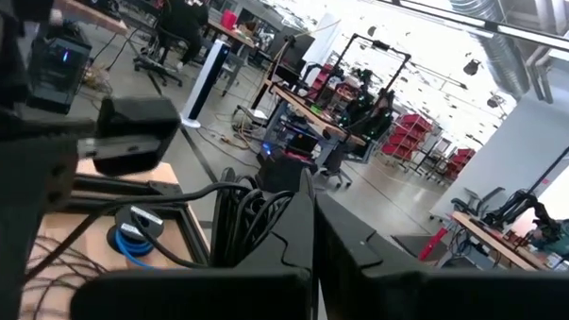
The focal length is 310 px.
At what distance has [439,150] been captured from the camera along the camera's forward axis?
548.9 centimetres

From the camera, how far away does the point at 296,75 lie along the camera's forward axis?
3695mm

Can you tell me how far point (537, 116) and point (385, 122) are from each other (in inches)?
102.84

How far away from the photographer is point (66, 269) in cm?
34.8

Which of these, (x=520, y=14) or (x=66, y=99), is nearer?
(x=66, y=99)

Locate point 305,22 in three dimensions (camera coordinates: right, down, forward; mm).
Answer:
(343, -2283, 4980)

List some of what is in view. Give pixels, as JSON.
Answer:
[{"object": "cord", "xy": [254, 206]}]

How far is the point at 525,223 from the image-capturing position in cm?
275.7

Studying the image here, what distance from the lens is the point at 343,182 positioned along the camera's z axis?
4220 mm

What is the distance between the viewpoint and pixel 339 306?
0.071 metres

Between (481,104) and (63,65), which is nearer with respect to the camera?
(63,65)

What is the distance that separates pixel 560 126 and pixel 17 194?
5620 millimetres

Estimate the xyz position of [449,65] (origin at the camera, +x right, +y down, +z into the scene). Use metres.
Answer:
(2.801, -1.601, 5.116)

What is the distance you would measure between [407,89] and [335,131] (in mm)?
3028

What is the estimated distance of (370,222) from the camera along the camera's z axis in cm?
351.2

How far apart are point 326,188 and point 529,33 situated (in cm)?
256.0

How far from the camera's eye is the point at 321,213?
8.4 centimetres
